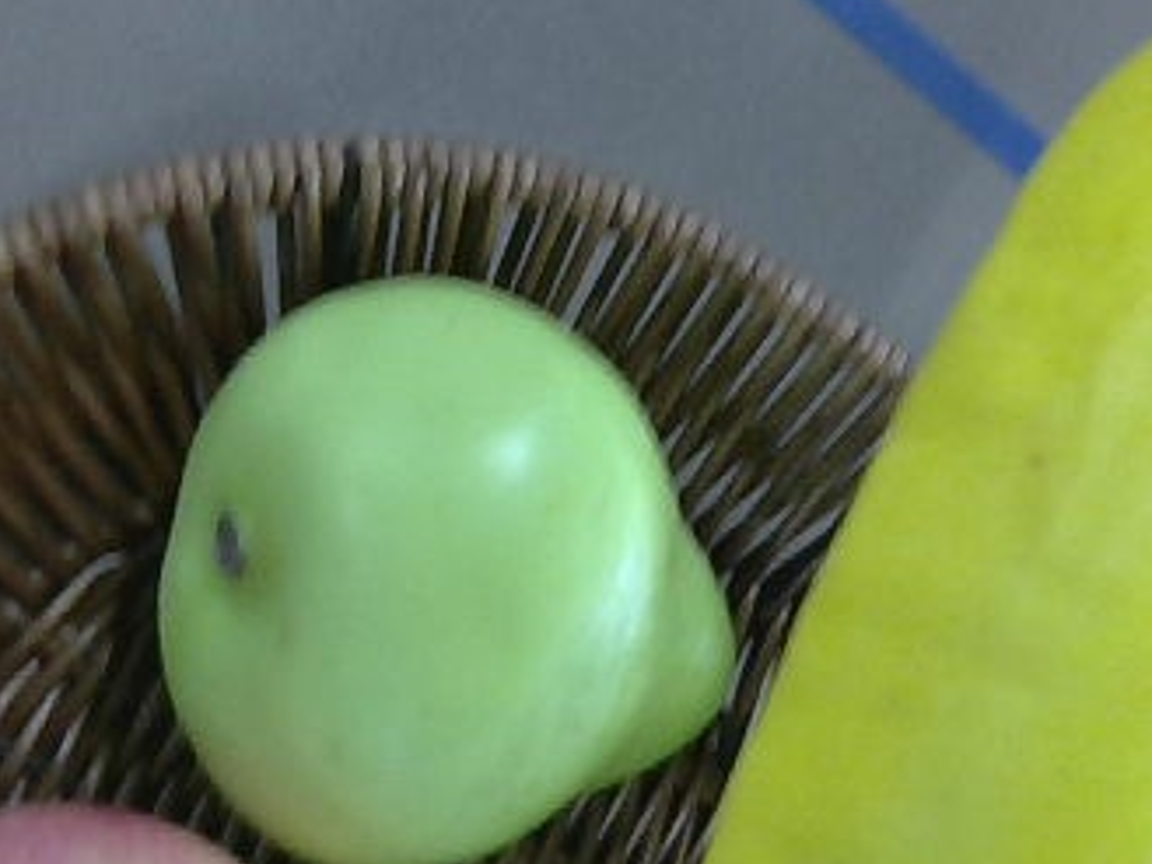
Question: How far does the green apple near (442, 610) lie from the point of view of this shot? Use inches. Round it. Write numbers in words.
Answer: Eight inches

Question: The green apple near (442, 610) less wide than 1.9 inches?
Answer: No

